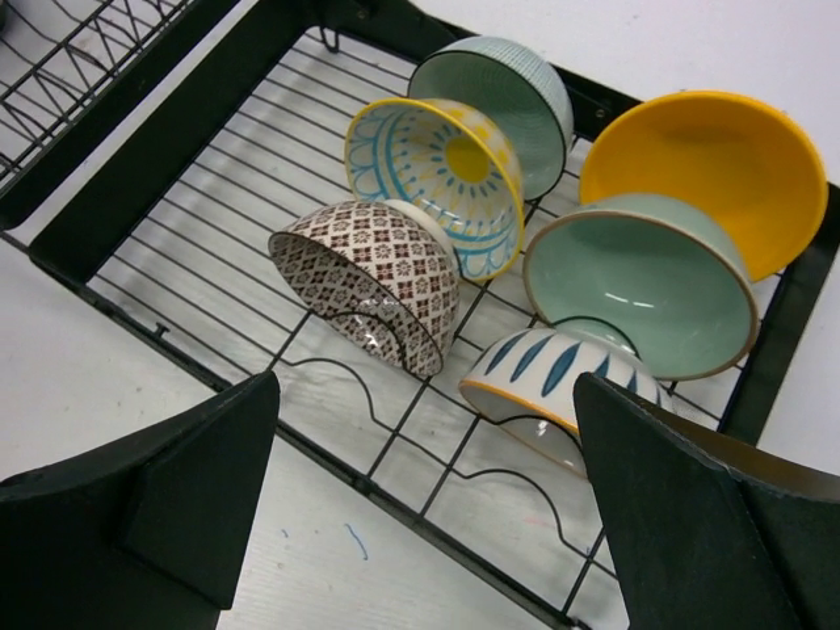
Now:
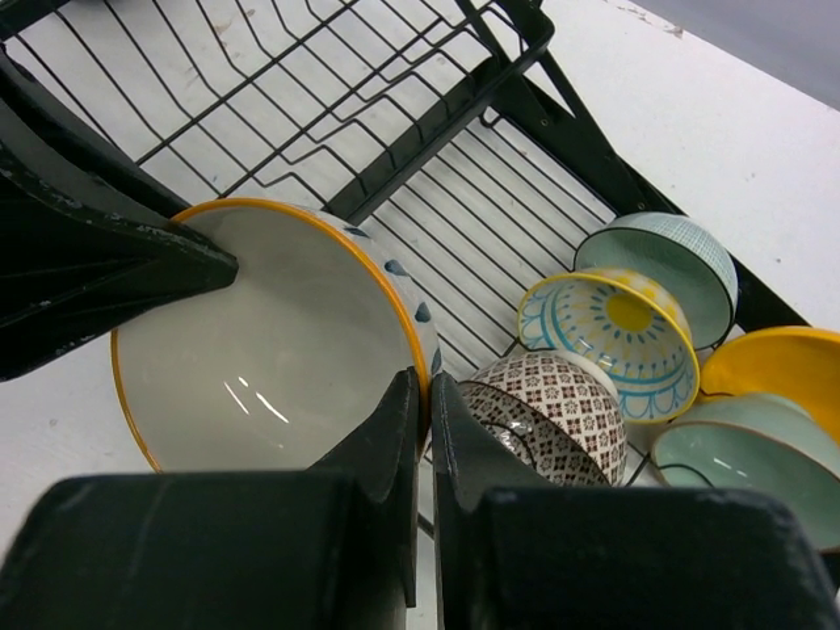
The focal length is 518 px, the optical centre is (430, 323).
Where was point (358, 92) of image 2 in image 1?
hidden
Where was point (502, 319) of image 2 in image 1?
hidden
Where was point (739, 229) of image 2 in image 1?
[628, 72]
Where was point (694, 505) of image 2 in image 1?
on the gripper
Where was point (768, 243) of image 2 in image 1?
[667, 78]
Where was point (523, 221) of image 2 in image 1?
hidden
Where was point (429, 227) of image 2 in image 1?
[286, 153]
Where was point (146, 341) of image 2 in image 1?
out of view
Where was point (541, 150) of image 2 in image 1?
[390, 55]
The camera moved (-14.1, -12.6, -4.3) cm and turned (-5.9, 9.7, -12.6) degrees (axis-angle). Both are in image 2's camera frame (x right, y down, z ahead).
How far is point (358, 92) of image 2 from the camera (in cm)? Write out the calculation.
Same point in image 1: hidden, so can't triangulate
Depth by eye ≈ 42.7 cm
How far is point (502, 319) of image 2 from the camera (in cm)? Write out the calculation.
Same point in image 1: hidden, so can't triangulate
Depth by eye ≈ 39.8 cm
